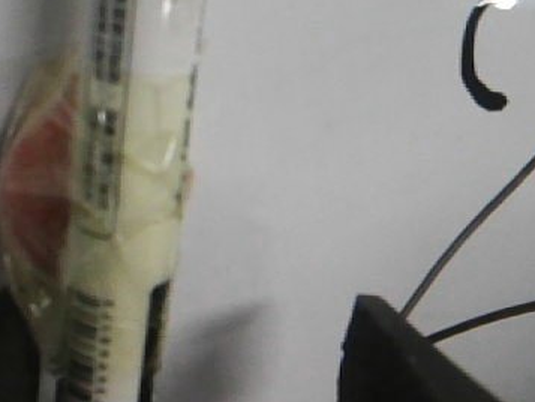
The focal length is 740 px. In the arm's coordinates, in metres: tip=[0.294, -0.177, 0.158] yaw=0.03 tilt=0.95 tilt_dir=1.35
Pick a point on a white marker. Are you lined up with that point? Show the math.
White marker: pixel (138, 104)
Going straight down, the gripper lands at: (177, 352)
Gap right in the image: about -0.023 m
Gap up in the image: about 0.015 m
Image right, in the arm's axes = (cos(yaw), sin(yaw)) = (cos(0.03), sin(0.03)) = (1.000, 0.030)
Image up, in the arm's axes = (-sin(yaw), cos(yaw)) = (-0.030, 1.000)
Move = gap right * image right + gap up * image up = -0.023 * (1.000, 0.030) + 0.015 * (-0.030, 1.000) = (-0.023, 0.014) m
Target = tip + move = (0.294, -0.177) + (-0.023, 0.014) = (0.271, -0.163) m
Distance to move = sqrt((-0.023)^2 + 0.014^2) = 0.027 m
Lined up (within 0.02 m)? 0.027 >= 0.02, so no
